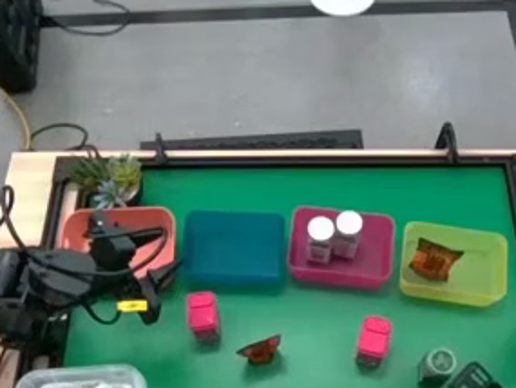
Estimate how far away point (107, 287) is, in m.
0.80
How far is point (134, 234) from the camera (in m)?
0.85
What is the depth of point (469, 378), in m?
0.77
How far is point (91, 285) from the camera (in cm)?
78.0
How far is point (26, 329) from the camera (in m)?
0.90
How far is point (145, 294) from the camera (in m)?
0.79
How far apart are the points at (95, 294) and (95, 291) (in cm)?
0.6
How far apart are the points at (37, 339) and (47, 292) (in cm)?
25.8
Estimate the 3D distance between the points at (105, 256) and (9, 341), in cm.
28.0
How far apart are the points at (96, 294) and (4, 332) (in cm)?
21.2
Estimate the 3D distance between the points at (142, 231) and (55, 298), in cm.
18.7
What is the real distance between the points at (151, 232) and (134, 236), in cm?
2.6
